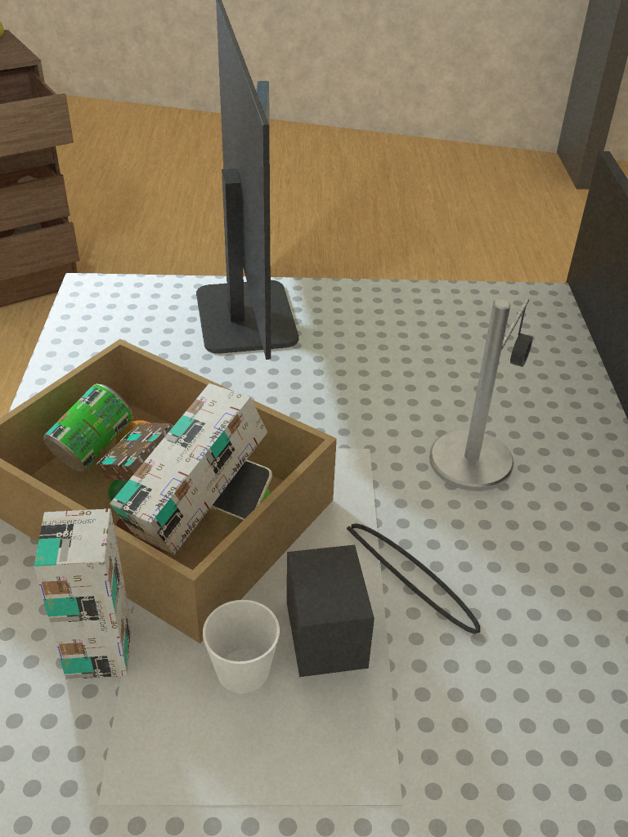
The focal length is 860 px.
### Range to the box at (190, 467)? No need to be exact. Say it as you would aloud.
one hundred five centimetres

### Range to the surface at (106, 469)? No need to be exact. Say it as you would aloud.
one hundred fifteen centimetres

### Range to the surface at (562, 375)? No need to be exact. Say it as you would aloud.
one hundred fifty centimetres

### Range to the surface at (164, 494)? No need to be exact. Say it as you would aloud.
one hundred four centimetres

